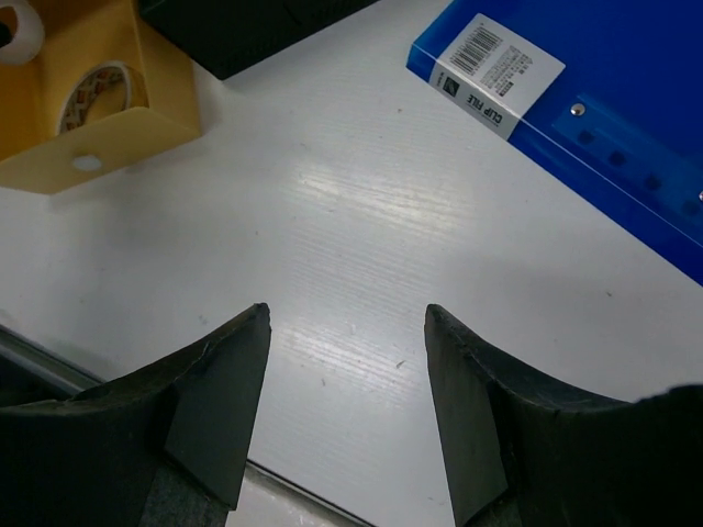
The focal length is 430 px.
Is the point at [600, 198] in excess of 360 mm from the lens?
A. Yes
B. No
B
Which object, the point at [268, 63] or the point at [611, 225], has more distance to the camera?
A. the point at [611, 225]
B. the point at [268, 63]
B
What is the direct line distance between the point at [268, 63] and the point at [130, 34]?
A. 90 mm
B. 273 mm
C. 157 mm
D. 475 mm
C
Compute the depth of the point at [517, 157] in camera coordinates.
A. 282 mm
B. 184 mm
A
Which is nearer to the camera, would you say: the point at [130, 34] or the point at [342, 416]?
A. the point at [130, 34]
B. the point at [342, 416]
B
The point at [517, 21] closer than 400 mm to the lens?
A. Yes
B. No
A
